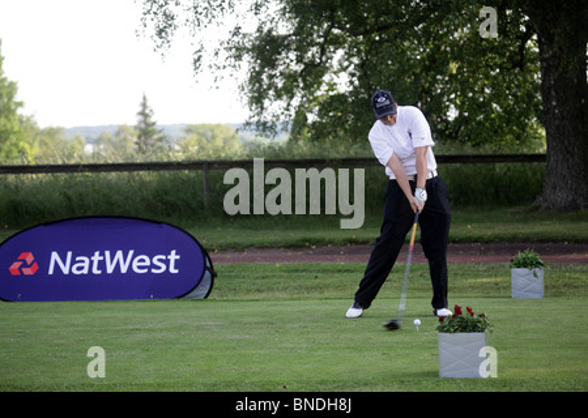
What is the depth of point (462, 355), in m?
9.773
